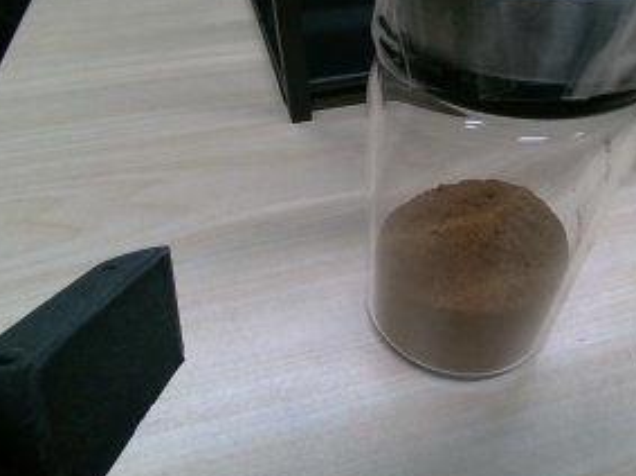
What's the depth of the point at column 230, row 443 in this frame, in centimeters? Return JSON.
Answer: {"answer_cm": 15.7}
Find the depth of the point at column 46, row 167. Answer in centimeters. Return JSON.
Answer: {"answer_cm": 25.9}
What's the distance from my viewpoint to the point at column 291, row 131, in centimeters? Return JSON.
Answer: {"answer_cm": 27.5}
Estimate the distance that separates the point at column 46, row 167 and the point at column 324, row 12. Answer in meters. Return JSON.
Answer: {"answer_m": 0.220}
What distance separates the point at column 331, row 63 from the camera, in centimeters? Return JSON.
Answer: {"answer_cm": 30.5}
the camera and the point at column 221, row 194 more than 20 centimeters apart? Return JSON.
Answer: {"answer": true}
